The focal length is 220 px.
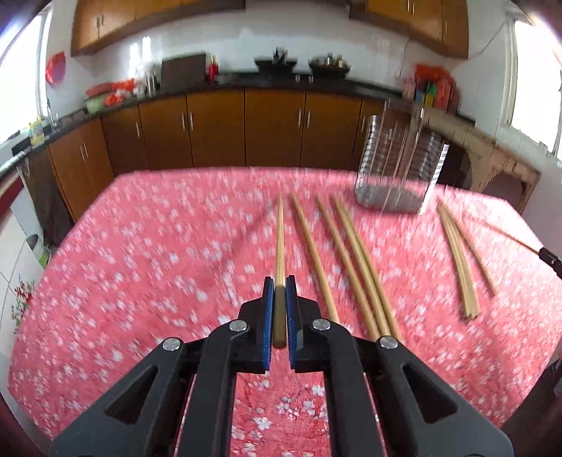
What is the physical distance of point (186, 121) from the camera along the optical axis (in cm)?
122.5

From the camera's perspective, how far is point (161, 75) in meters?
1.34

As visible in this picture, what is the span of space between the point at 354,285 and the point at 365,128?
143.5 centimetres

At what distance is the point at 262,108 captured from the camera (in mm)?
1220

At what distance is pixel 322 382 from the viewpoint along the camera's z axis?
14.1 cm

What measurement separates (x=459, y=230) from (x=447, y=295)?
0.18 meters

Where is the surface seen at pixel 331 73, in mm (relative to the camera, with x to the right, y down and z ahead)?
(369, -1126, 1256)

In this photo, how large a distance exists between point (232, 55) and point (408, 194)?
1.86 m

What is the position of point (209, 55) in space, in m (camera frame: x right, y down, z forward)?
(-0.606, -1.480, 1.338)

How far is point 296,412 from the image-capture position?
0.397 ft

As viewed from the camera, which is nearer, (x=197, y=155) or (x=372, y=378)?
(x=372, y=378)

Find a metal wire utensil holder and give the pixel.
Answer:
(397,168)

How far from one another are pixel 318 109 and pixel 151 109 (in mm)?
1131

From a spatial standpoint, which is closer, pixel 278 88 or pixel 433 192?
pixel 433 192

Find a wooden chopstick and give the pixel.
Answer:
(280, 239)

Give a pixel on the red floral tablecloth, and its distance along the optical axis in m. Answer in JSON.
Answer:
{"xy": [140, 266], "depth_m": 0.218}

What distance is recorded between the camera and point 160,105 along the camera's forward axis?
1.12 metres

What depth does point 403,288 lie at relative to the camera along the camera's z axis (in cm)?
21.5

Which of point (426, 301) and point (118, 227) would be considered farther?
point (118, 227)

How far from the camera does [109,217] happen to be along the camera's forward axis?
280 millimetres
